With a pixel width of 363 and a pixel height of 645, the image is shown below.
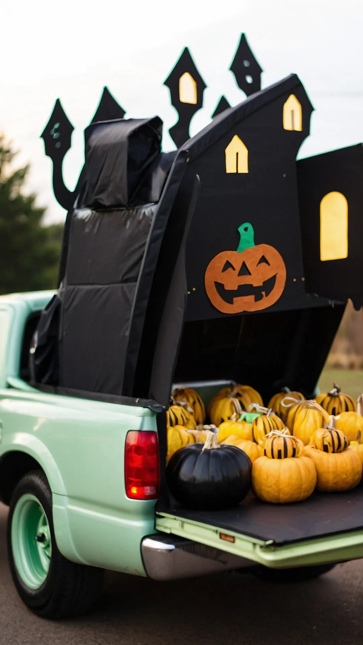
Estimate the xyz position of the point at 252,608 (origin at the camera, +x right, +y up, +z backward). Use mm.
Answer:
(448, -1804, -4891)

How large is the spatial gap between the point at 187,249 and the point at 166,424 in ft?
4.65

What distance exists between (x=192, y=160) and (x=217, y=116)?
0.51 m

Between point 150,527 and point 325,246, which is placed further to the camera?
point 325,246

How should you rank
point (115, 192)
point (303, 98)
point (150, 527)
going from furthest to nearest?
1. point (303, 98)
2. point (115, 192)
3. point (150, 527)

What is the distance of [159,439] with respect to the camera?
401cm

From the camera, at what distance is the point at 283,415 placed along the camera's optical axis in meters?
5.63

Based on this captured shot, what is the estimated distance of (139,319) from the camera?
423 centimetres

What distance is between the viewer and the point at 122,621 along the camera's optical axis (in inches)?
182

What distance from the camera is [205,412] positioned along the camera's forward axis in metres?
6.00

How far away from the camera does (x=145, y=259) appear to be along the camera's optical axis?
418 cm

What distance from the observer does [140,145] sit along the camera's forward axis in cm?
460

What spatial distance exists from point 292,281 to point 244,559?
2326 mm

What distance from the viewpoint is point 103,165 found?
4.71 meters

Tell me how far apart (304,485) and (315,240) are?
211 cm

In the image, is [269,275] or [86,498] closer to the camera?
[86,498]

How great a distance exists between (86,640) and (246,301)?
235 centimetres

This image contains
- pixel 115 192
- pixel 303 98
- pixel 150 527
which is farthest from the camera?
pixel 303 98

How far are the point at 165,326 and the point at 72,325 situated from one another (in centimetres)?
91

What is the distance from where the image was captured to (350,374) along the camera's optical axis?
17.4 metres

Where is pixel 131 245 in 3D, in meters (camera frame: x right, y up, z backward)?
(-0.29, 0.45, -4.47)

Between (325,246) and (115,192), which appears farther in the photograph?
(325,246)

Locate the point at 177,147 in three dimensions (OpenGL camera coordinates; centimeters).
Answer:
(-3, 126, -555)
